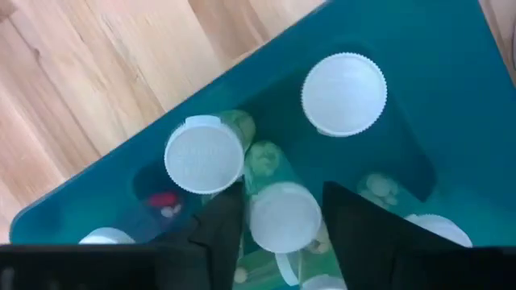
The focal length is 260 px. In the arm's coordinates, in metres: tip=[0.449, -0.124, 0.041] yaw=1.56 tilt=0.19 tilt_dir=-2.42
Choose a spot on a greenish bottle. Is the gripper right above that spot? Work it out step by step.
Greenish bottle: at (284, 217)
Going straight down, the gripper lands at: (284, 190)
Gap right in the image ≈ 0.000 m
Gap up in the image ≈ -0.003 m
Image right, in the arm's axes = (cos(yaw), sin(yaw)) = (cos(1.56), sin(1.56)) = (0.011, 1.000)
Image up, in the arm's axes = (-sin(yaw), cos(yaw)) = (-1.000, 0.011)
Move = gap right * image right + gap up * image up = 0.000 * (0.011, 1.000) + (-0.003) * (-1.000, 0.011) = (0.003, 0.000) m
Target = tip + move = (0.449, -0.124) + (0.003, 0.000) = (0.452, -0.124) m
Distance to move = sqrt(0.003^2 + 0.000^2) = 0.003 m
Lined up (within 0.02 m)? 0.003 < 0.02, so yes
